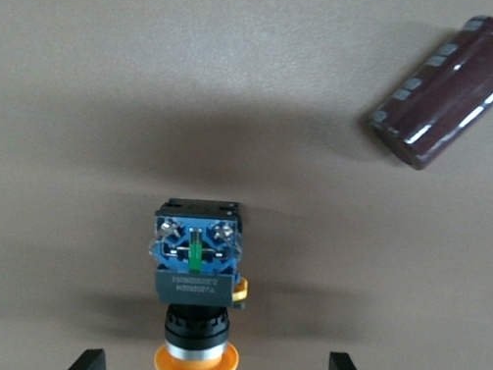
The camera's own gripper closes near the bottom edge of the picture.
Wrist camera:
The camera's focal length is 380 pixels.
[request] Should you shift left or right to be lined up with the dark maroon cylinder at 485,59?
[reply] Right.
